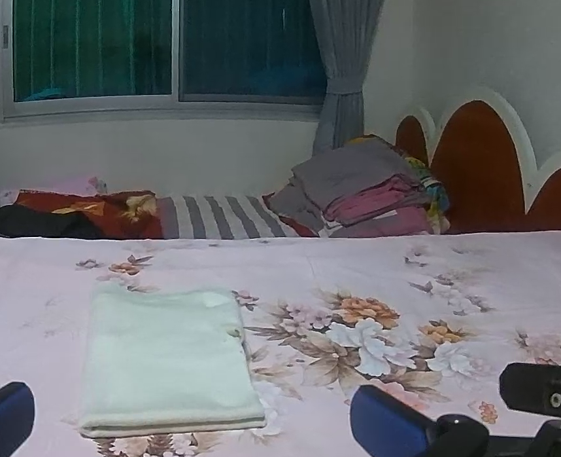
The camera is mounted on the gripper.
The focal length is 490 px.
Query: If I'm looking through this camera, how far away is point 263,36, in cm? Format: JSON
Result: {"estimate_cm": 230.2}
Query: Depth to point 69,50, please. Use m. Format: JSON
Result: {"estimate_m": 2.048}
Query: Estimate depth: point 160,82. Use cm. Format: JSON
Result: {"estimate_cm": 222.0}
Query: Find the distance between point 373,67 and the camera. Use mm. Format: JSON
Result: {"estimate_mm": 2405}
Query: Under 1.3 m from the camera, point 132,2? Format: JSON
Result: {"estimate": false}
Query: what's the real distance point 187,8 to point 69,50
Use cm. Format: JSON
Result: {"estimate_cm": 59.8}
